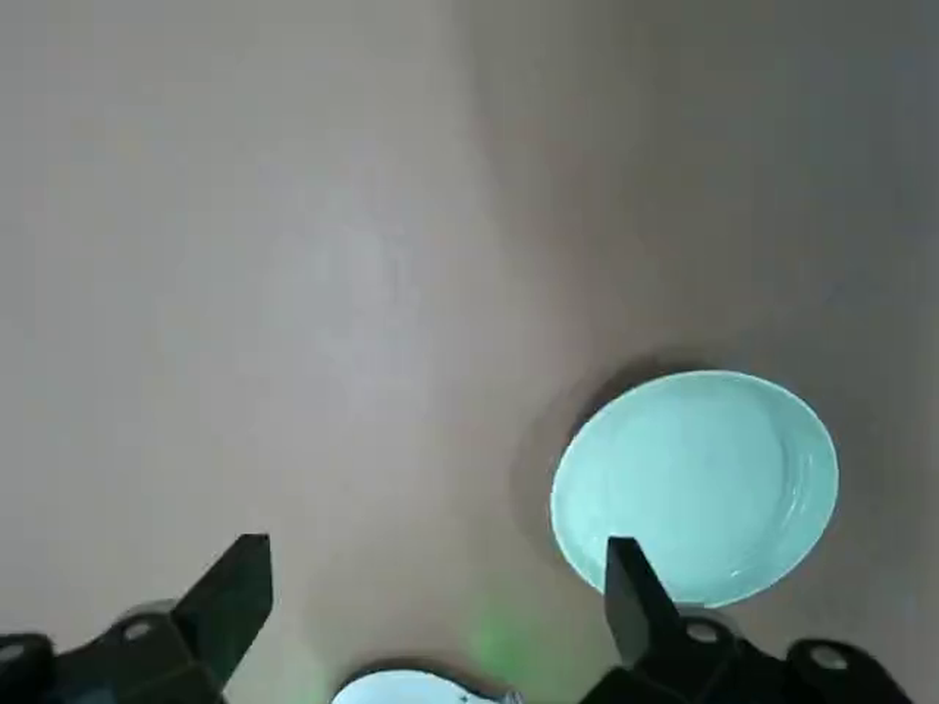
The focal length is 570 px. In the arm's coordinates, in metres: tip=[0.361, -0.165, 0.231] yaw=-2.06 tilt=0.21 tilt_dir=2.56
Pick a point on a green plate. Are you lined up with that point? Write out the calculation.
Green plate: pixel (697, 484)
Going straight down, the gripper lands at: (471, 321)
Gap right in the image ≈ 0.163 m
Gap up in the image ≈ -0.123 m
Image right, in the arm's axes = (cos(yaw), sin(yaw)) = (cos(-2.06), sin(-2.06)) = (-0.470, -0.883)
Image up, in the arm's axes = (-sin(yaw), cos(yaw)) = (0.883, -0.470)
Move = gap right · image right + gap up · image up = 0.163 · (-0.470, -0.883) + (-0.123) · (0.883, -0.470) = (-0.185, -0.086) m
New position = tip + move = (0.361, -0.165) + (-0.185, -0.086) = (0.176, -0.251) m
Distance to move = √((-0.185)² + (-0.086)²) = 0.204 m
Lined up (within 0.02 m)? 0.204 ≥ 0.02, so no
